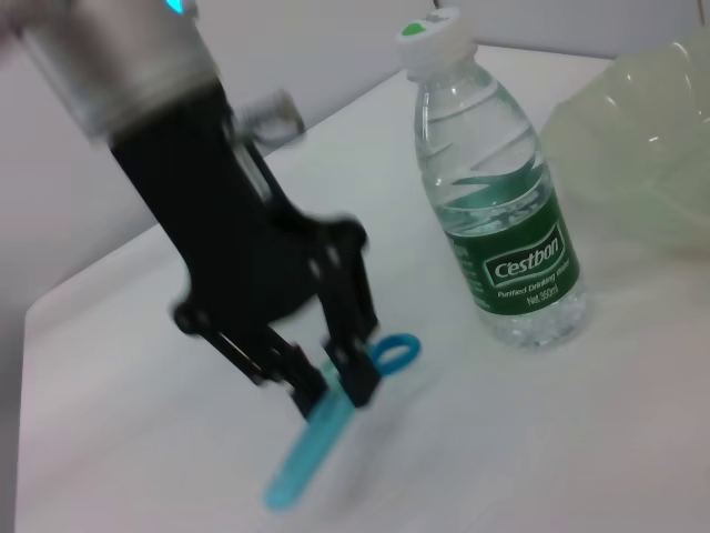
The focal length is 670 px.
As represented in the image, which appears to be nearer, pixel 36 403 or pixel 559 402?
pixel 559 402

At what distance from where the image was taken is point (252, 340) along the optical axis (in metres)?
0.288

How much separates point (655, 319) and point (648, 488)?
10.1cm

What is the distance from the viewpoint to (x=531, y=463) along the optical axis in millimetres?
313

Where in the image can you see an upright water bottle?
[494, 212]

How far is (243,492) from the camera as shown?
1.241 feet

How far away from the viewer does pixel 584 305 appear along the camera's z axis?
367 mm

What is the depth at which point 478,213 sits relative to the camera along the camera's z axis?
32.2cm

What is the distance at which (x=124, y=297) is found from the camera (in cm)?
66.2

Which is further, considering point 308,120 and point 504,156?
point 308,120

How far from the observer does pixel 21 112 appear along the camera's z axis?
0.706 meters

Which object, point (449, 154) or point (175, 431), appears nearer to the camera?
point (449, 154)

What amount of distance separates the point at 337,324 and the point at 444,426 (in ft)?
0.378

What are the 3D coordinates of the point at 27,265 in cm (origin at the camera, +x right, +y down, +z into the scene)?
(-37.2, -0.2, 75.2)

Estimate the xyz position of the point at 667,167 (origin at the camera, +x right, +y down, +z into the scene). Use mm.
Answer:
(199, -66, 444)

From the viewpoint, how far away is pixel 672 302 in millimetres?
354

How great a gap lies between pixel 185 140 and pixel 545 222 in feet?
0.578

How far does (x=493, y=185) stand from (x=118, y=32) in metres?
0.172
